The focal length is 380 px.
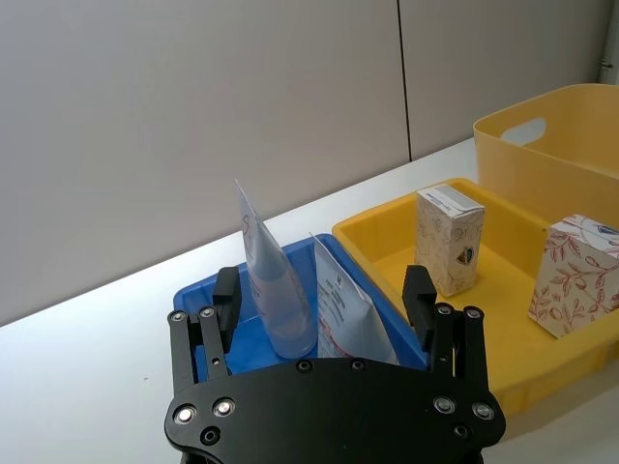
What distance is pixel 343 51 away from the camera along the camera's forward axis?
529 millimetres

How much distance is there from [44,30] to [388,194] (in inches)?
19.11

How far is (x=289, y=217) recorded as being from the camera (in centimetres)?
59.9

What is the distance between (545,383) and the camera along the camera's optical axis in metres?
0.281

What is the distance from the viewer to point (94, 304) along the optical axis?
519mm

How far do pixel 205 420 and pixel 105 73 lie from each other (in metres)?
0.443

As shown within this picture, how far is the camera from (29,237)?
475 mm

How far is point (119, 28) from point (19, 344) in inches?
15.78

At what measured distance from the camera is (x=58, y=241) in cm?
49.3

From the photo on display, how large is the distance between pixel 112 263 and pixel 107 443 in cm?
26.2

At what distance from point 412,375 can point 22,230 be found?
0.524 m

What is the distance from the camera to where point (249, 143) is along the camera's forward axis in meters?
0.540

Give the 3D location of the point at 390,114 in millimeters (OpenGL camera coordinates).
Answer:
(133, 194, -623)

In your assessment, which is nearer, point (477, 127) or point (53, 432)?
point (53, 432)

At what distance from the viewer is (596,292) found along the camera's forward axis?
0.944ft

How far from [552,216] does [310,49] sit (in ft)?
1.181

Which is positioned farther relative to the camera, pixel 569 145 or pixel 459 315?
pixel 569 145

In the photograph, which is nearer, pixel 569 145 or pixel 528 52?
pixel 569 145

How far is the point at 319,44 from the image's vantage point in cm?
51.0

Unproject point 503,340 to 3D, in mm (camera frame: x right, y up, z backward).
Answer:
(181, -100, -351)

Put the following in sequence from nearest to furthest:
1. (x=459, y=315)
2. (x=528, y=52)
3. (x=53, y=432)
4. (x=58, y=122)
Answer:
(x=459, y=315)
(x=53, y=432)
(x=58, y=122)
(x=528, y=52)

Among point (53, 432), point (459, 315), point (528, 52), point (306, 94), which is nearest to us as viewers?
point (459, 315)

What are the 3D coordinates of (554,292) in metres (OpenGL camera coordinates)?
(0.211, -0.051, -0.323)
